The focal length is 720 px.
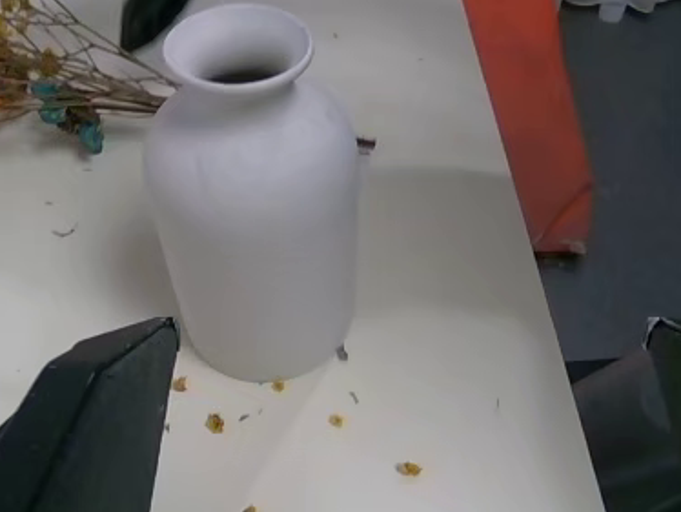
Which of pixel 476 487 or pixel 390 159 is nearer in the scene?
pixel 476 487

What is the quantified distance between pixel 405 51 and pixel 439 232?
163mm

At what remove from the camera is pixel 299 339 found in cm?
28.5

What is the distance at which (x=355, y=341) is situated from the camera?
317 millimetres

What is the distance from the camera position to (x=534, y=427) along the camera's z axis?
0.29 meters

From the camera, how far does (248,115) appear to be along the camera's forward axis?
8.95 inches

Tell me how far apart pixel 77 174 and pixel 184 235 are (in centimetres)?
17.3

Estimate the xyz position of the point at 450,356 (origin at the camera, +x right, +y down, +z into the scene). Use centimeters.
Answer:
(4.8, 4.4, 31.2)

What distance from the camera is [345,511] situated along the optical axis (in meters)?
0.27

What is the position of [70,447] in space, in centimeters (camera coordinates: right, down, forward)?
(-2.5, 1.8, 6.7)

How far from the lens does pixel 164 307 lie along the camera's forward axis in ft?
1.08

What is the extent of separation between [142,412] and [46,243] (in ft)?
0.97

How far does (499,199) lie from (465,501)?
168 mm

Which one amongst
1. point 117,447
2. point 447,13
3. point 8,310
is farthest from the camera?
point 447,13

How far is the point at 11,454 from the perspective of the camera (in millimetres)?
65

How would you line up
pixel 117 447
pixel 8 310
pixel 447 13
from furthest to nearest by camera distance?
pixel 447 13 → pixel 8 310 → pixel 117 447

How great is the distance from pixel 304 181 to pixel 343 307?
0.07 m

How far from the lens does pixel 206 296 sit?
0.868 ft

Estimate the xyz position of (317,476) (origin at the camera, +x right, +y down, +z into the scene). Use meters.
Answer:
(-0.009, 0.085, 0.275)

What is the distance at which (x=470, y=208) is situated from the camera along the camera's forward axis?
373 mm

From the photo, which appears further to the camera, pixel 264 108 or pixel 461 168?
pixel 461 168

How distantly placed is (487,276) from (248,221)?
0.15 m

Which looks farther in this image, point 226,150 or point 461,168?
point 461,168
